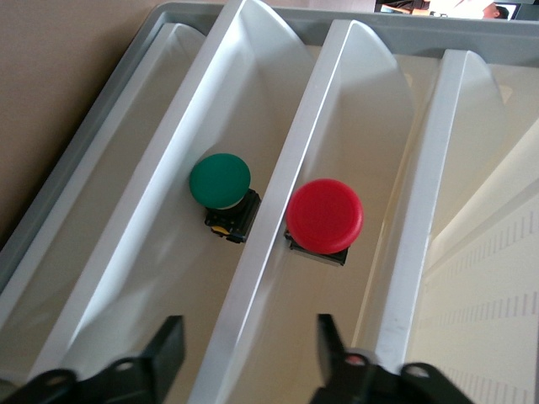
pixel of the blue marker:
blue marker not visible
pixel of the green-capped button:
x=219, y=179
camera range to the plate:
not in view
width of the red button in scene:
1.5 inches
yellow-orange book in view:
N
